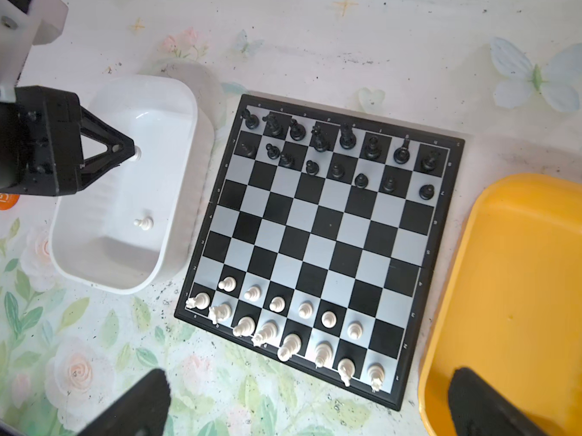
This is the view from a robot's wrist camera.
[INFO] the yellow tray near x=552, y=303 camera range: 0.280 m
[INFO] depth to the surface at x=363, y=292: 0.318 m
[INFO] front-most of the surface at x=167, y=434, the surface at x=539, y=190: The surface at x=539, y=190
[INFO] measured distance the surface at x=24, y=428 to the yellow tray near x=552, y=303: 0.686 m
[INFO] the surface at x=391, y=1 range from camera: 0.376 m
